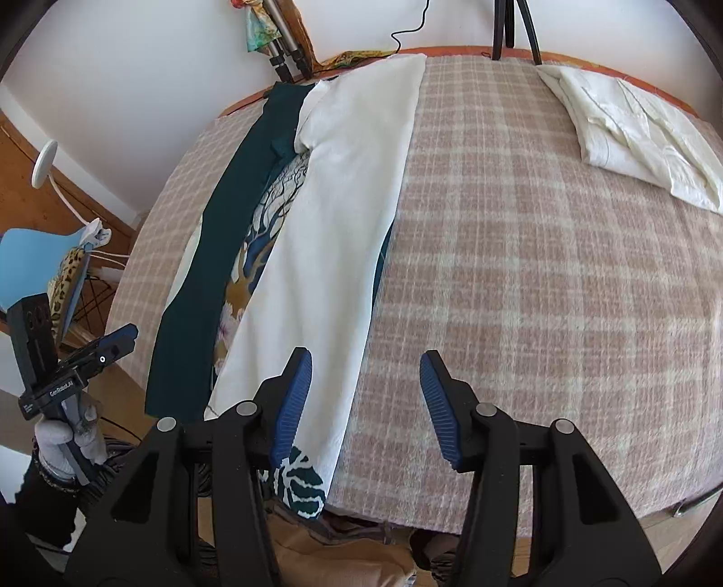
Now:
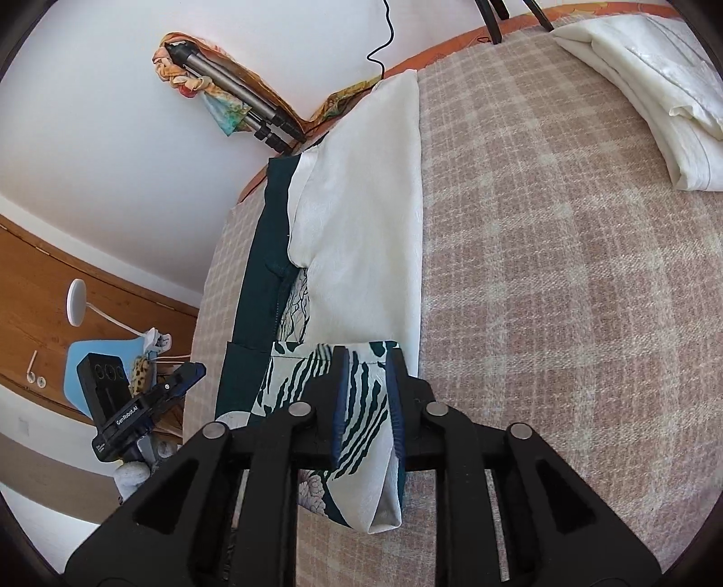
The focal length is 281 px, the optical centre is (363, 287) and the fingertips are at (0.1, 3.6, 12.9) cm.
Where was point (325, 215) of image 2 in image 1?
[330, 123]
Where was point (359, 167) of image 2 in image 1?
[363, 103]
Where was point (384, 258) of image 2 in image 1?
[378, 153]
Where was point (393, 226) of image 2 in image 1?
[389, 138]
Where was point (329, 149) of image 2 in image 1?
[341, 85]
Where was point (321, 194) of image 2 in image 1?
[331, 110]
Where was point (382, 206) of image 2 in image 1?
[381, 127]
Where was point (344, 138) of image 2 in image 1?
[354, 82]
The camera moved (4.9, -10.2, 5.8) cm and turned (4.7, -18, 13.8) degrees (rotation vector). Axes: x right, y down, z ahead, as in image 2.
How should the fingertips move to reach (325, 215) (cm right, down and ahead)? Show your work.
Same point in image 1: (330, 123)
Lens distortion: too large to triangulate
Estimated depth ≈ 25.6 cm
Right of the camera ≈ -3.6 cm
Down from the camera ≈ -6.7 cm
From the fingertips = (right, down, depth) - fingertips = (-3.6, -6.7, 25.6) - (0.1, 3.6, 12.9) = (-3.7, -10.3, 12.7) cm
Between the fingers? no
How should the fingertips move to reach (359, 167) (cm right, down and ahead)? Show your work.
Same point in image 1: (363, 103)
Lens distortion: too large to triangulate
Estimated depth ≈ 26.7 cm
Right of the camera ≈ -0.4 cm
Down from the camera ≈ -12.2 cm
From the fingertips = (right, down, depth) - fingertips = (-0.4, -12.2, 26.7) - (0.1, 3.6, 12.9) = (-0.5, -15.8, 13.8) cm
Between the fingers? no
